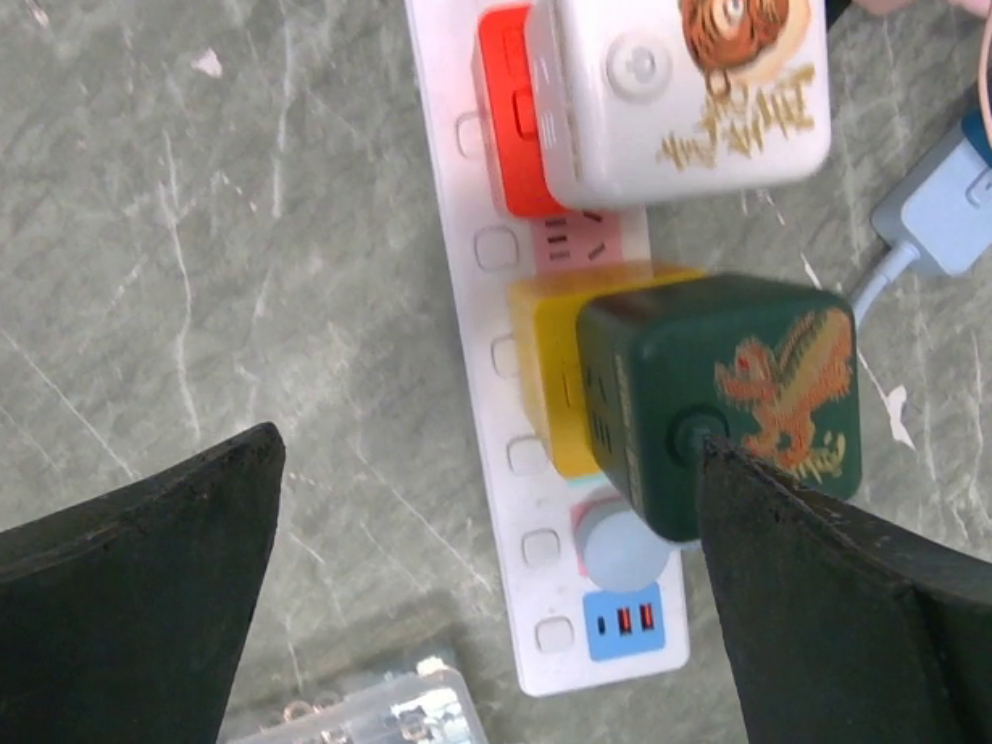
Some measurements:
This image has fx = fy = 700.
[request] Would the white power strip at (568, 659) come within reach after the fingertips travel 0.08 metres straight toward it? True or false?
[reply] false
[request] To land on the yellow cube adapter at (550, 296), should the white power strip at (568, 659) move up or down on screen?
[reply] up
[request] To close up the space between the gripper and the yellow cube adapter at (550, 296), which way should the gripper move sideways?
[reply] right
